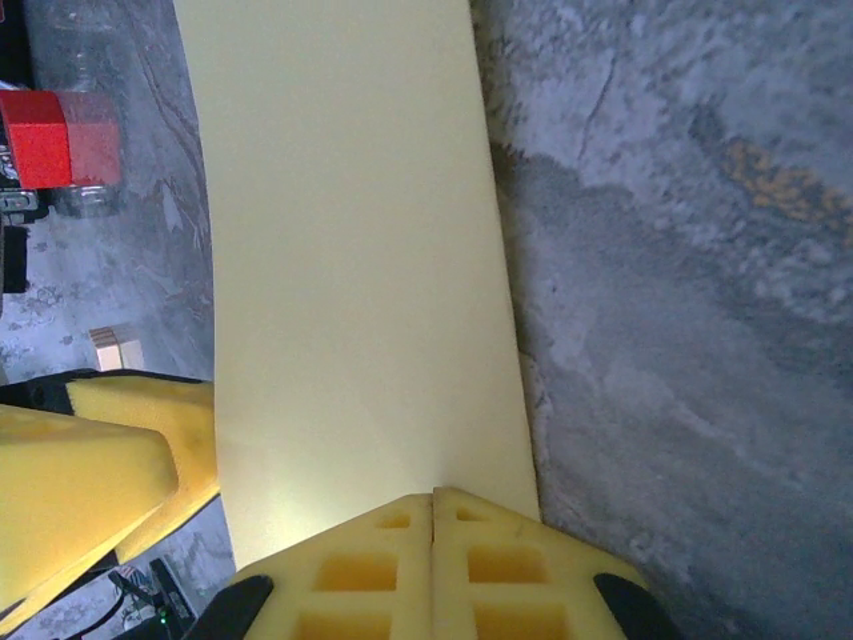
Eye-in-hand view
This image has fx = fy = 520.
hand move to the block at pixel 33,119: left: 246 mm, then up: 48 mm, then forward: 276 mm
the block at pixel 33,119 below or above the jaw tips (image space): above
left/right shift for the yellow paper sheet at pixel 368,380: left: 12 mm
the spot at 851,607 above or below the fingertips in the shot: below
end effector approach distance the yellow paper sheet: 15 mm
